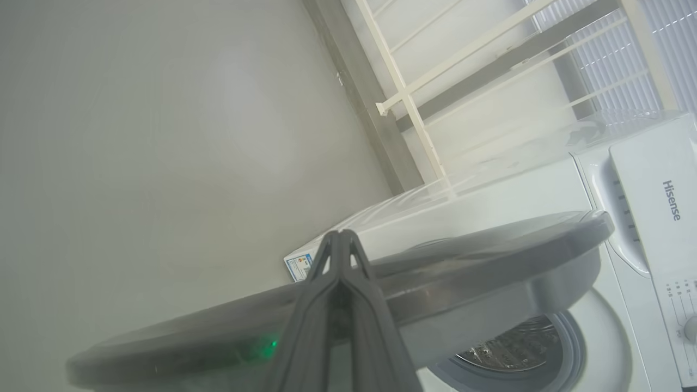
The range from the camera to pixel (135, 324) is 47.1 cm.
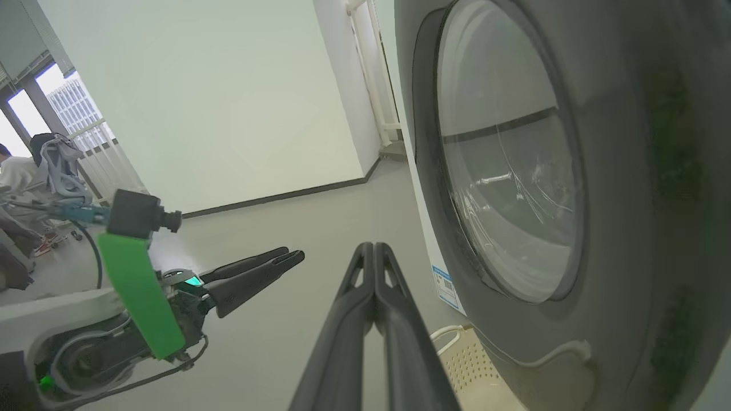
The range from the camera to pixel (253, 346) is 71.1 cm.
